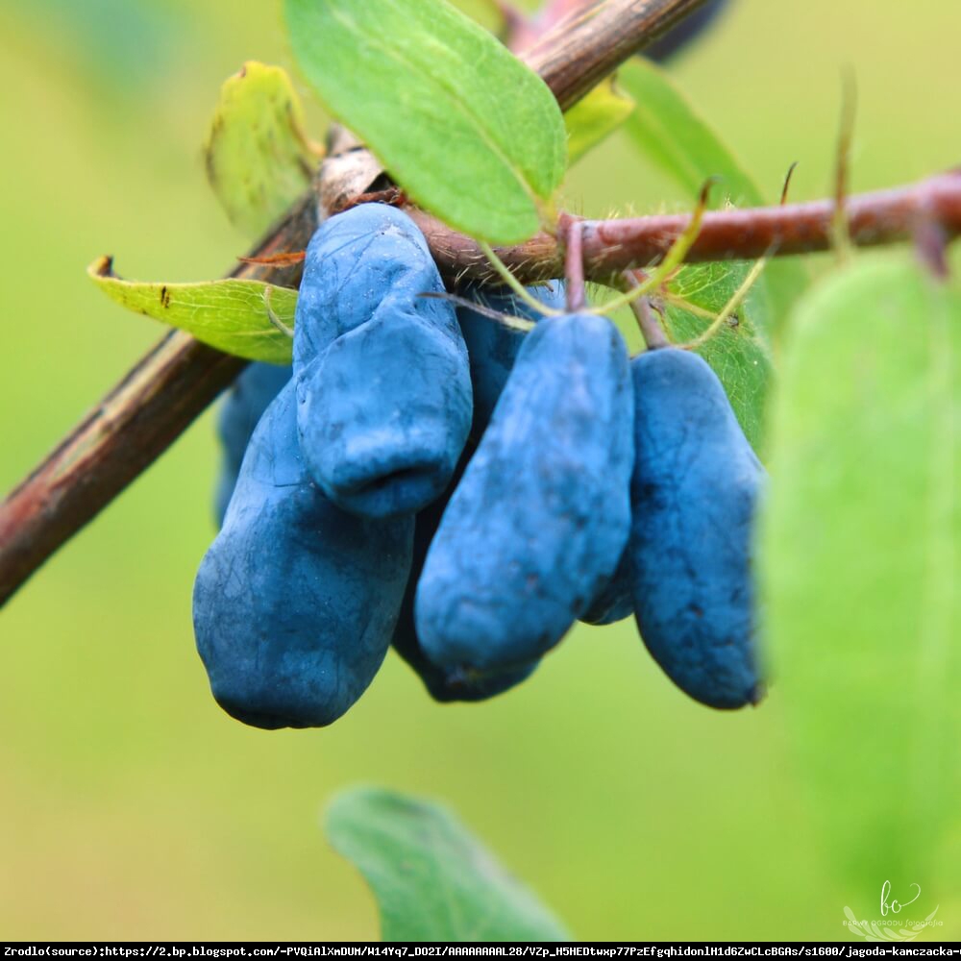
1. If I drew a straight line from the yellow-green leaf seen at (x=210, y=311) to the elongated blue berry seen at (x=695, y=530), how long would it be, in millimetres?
Estimated: 36 mm.
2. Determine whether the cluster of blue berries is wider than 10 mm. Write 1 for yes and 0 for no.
1
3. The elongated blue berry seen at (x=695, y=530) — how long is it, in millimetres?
Around 19 mm long.
